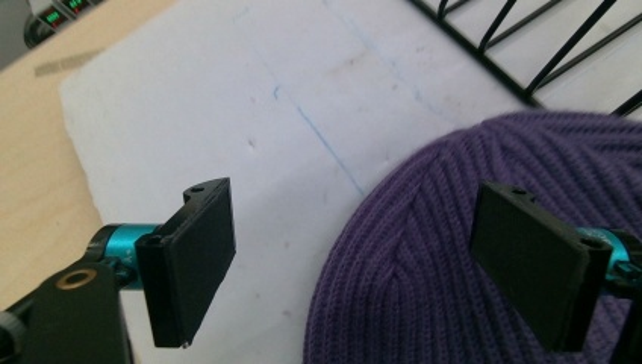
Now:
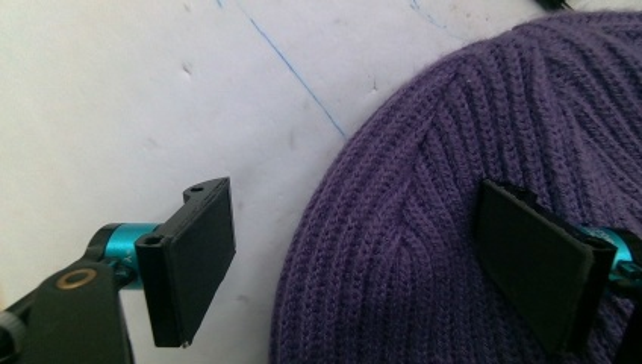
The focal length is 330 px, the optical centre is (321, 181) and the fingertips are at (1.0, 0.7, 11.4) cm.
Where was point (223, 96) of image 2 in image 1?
[276, 163]
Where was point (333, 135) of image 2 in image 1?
[355, 195]
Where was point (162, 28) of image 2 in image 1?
[234, 113]
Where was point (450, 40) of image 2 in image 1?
[444, 123]
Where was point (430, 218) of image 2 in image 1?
[414, 258]
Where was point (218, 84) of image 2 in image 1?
[273, 154]
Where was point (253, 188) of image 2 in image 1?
[296, 232]
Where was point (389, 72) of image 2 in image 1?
[398, 147]
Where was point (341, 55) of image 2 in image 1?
[362, 134]
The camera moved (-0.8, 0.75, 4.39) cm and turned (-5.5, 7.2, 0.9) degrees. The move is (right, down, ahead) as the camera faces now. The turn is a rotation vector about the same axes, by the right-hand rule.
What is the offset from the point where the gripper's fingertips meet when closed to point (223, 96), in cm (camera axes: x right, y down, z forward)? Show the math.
Same point in image 1: (276, 163)
Lens distortion: small
With the camera's turn undone = (276, 163) rotated by (5.5, -7.2, -0.9) degrees = (232, 131)
Shift in y = 131 − 96 = 35 px
Pixels from centre = 131 − 181 = -50 px
Depth = (focal length × move down − pixels from centre × move ahead) ÷ shift = (330 × 0.75 − (-50) × 4.39) ÷ 35 = (247.5 − (-219.5)) ÷ 35 = 467 ÷ 35 = 13.3 cm
Right of the camera = (x − centre x) × depth ÷ focal length = (223 − 321) × 13.3 ÷ 330 = -3.9 cm
Down from the camera = (y − centre y) × depth ÷ focal length = (96 − 181) × 13.3 ÷ 330 = -3.4 cm
Offset = (right, down, depth) − fingertips = (-3.9, -3.4, 13.3) − (1.0, 0.7, 11.4) = (-4.9, -4.1, 1.9) cm
Would closing now pinch that exact spot? no
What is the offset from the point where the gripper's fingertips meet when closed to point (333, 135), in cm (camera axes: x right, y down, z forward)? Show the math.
Same point in image 1: (355, 195)
Lens distortion: small
With the camera's turn undone = (355, 195) rotated by (5.5, -7.2, -0.9) degrees = (313, 163)
Shift in y = 163 − 135 = 28 px
Pixels from centre = 163 − 181 = -18 px
Depth = (focal length × move down − pixels from centre × move ahead) ÷ shift = (330 × 0.75 − (-18) × 4.39) ÷ 28 = (247.5 − (-79.02)) ÷ 28 = 326.52 ÷ 28 = 11.7 cm
Right of the camera = (x − centre x) × depth ÷ focal length = (333 − 321) × 11.7 ÷ 330 = 0.4 cm
Down from the camera = (y − centre y) × depth ÷ focal length = (135 − 181) × 11.7 ÷ 330 = -1.6 cm
Offset = (right, down, depth) − fingertips = (0.4, -1.6, 11.7) − (1.0, 0.7, 11.4) = (-0.6, -2.3, 0.3) cm
Would closing now pinch that exact spot? no
